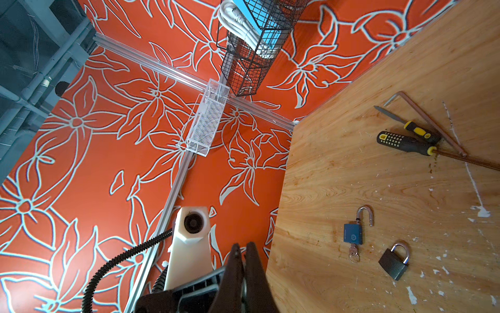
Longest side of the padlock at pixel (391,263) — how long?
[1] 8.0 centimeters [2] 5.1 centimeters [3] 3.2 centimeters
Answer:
2
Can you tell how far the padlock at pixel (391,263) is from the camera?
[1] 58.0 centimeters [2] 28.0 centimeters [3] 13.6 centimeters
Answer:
2
